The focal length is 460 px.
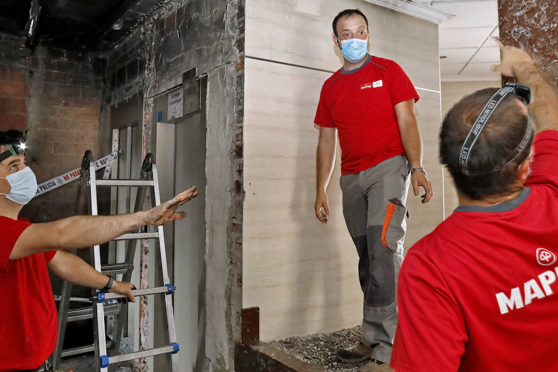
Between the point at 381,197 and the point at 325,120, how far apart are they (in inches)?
21.4

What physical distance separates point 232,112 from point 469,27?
230 centimetres

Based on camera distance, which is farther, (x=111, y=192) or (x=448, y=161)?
(x=111, y=192)

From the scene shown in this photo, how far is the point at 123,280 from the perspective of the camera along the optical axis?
3131 mm

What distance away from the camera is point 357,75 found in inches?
85.1

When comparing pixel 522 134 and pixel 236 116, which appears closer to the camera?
pixel 522 134

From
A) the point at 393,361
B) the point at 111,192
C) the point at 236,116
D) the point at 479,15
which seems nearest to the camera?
the point at 393,361

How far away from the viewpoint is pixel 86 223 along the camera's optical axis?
1.53m

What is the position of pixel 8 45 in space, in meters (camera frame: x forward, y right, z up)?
(4.11, -2.43, 1.27)

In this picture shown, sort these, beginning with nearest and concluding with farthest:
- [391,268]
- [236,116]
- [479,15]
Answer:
[391,268] < [236,116] < [479,15]

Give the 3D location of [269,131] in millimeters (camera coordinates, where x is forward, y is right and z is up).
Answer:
(2485, -50, 299)

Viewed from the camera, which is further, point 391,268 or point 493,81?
point 493,81

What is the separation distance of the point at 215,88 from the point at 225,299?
46.7 inches

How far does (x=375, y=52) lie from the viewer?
2.92 meters

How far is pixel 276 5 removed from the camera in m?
2.51

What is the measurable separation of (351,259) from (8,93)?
3358 mm

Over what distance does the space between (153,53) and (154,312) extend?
193 cm

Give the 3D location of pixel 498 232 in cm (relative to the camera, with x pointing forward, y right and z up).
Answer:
(83, 39, -8)

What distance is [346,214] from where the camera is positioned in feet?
7.22

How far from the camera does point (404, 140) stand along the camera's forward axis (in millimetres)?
2036

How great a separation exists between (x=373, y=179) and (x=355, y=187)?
0.37 feet

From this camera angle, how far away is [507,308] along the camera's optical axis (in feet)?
2.72

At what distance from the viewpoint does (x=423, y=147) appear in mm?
3220
